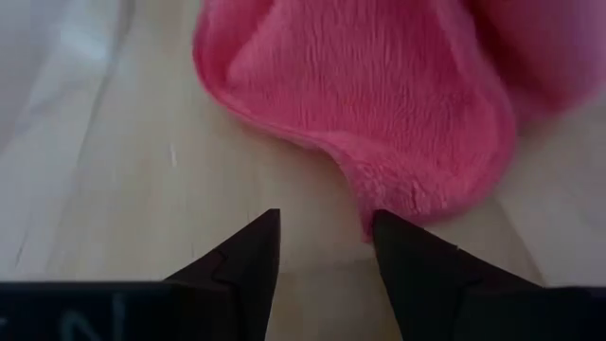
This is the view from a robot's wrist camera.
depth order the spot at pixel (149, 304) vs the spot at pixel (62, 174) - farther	the spot at pixel (62, 174)
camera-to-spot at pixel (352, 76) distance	0.115 m
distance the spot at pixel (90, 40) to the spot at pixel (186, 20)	0.069 m
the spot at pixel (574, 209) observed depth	0.113 m
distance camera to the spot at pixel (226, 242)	0.077 m
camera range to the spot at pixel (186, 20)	0.210 m
